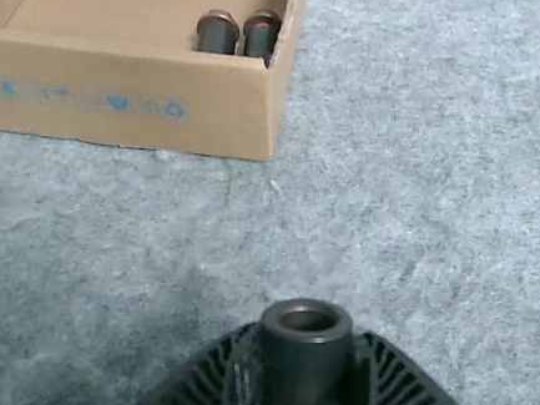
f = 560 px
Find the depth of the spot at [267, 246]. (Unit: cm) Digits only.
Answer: 21.9
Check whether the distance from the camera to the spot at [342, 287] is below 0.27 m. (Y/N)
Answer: Y
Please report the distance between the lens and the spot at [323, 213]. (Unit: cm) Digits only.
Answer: 22.8
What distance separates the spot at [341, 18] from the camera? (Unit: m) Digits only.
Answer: 0.314
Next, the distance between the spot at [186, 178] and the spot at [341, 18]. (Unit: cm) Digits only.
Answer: 13.7
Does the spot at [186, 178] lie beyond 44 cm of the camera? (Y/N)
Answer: N
